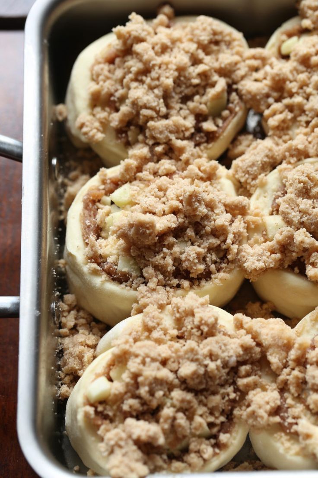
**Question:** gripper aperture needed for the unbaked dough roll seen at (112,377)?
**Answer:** 0.082 m.

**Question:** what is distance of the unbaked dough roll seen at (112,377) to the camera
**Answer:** 0.340 m.

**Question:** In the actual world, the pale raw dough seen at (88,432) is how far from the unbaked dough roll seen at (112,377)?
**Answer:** 0.024 m.

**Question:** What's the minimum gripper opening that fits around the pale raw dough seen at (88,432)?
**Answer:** 0.075 m.

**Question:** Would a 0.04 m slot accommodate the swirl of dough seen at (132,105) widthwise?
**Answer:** No.

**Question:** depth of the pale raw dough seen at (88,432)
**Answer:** 0.334 m.

